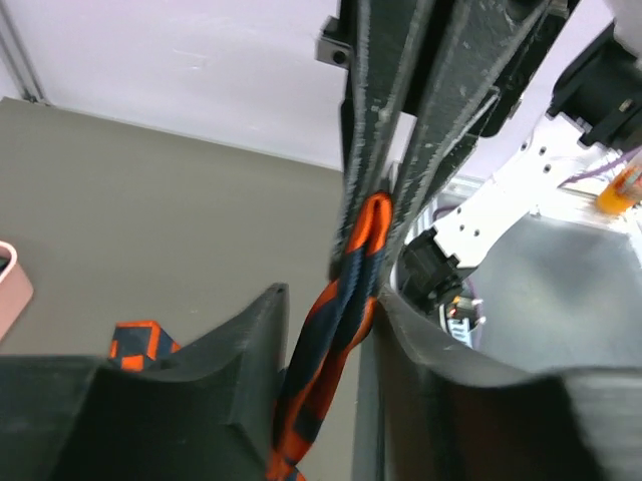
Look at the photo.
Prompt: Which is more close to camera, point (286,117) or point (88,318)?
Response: Point (88,318) is the nearer one.

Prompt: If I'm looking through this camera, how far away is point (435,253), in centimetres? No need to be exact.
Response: 50 cm or so.

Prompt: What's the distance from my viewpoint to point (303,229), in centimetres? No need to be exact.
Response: The camera is 67 cm from point (303,229).

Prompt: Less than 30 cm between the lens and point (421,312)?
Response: no

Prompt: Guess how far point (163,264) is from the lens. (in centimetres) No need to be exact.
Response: Depth: 58 cm.

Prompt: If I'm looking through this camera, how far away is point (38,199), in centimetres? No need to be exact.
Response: Roughly 61 cm.

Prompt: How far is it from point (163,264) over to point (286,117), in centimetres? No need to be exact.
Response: It's about 36 cm.

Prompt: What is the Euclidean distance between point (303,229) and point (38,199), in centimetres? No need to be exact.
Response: Close to 42 cm.

